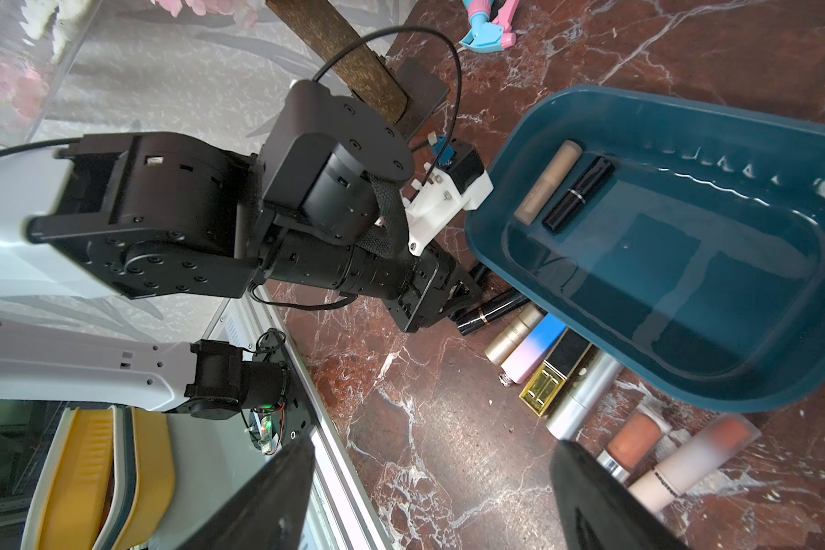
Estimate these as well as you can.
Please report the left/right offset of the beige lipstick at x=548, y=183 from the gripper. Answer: 0.117 m right
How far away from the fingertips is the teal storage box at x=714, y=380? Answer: 0.232 m
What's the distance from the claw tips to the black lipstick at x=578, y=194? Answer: 0.266 m
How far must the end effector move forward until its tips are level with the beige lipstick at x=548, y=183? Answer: 0.253 m
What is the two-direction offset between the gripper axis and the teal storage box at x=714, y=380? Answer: 0.198 m right, then 0.069 m down
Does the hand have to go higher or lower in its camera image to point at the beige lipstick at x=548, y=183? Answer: Up
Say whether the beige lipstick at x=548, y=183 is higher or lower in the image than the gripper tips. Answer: Higher
